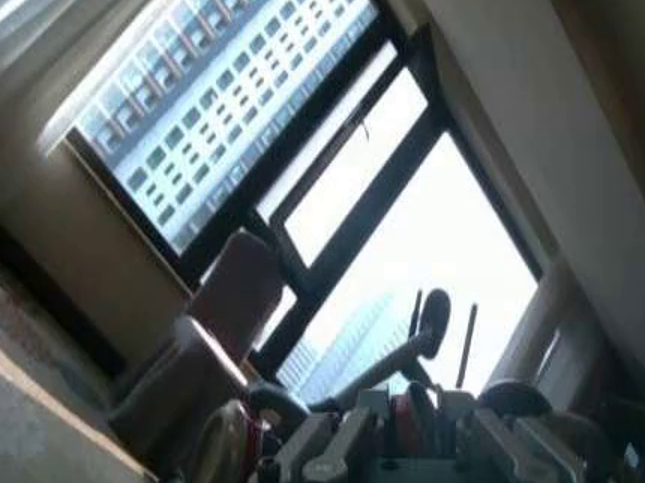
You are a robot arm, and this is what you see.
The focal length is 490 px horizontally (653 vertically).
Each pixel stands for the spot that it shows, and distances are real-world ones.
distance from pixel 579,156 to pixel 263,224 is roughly 1.80 m
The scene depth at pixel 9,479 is 1.19 m.
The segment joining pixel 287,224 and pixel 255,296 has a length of 0.40 m.
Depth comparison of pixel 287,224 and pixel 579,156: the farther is pixel 287,224.
